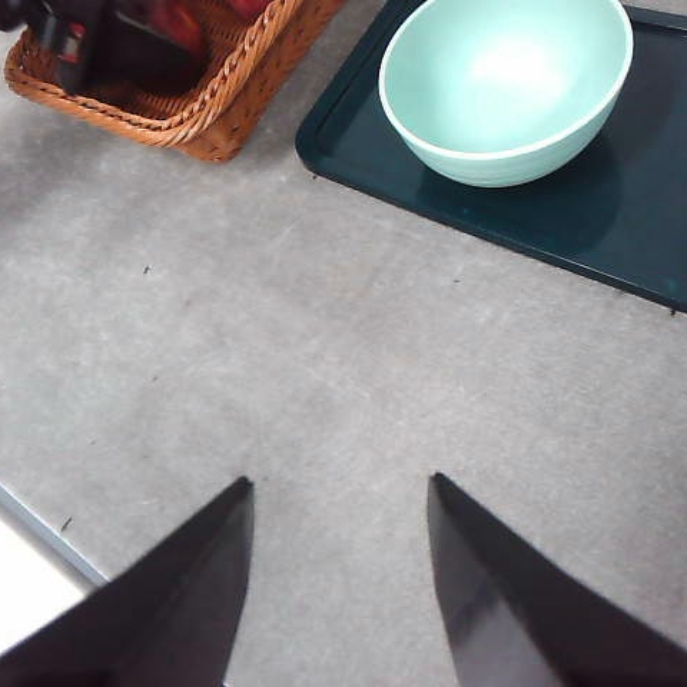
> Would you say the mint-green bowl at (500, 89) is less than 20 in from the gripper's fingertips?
Yes
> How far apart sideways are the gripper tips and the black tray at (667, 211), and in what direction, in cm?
From here, 16.3 cm right.
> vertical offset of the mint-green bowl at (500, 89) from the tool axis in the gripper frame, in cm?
It's 7.3 cm up.
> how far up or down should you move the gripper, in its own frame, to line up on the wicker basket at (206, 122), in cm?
It's 5.5 cm up.
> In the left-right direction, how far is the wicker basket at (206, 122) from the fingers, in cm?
About 7.5 cm left.
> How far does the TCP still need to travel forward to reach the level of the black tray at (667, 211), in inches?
8.6 in.
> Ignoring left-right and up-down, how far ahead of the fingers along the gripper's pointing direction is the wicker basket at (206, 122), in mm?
285 mm more.
